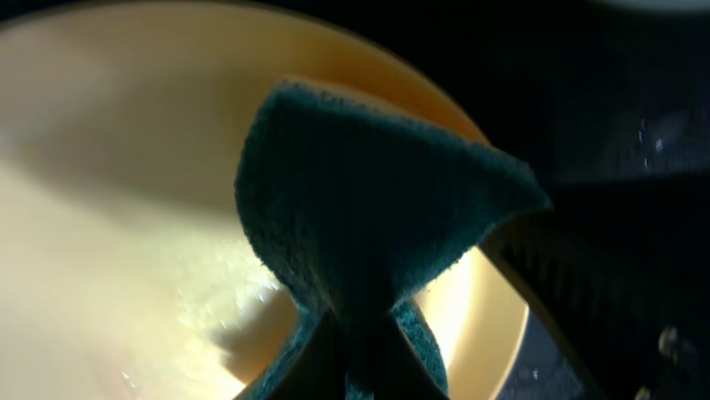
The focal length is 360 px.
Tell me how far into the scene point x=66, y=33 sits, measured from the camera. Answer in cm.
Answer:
Approximately 8.0 cm.
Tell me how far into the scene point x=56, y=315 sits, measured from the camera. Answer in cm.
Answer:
Approximately 10.8 cm.
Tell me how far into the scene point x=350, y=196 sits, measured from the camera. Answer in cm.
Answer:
Approximately 8.2 cm.
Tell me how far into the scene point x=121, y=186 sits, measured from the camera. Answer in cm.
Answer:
Approximately 10.3 cm.
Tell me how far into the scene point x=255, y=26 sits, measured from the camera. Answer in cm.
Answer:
Approximately 8.7 cm.
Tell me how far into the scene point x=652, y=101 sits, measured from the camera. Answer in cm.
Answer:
Approximately 12.0 cm.
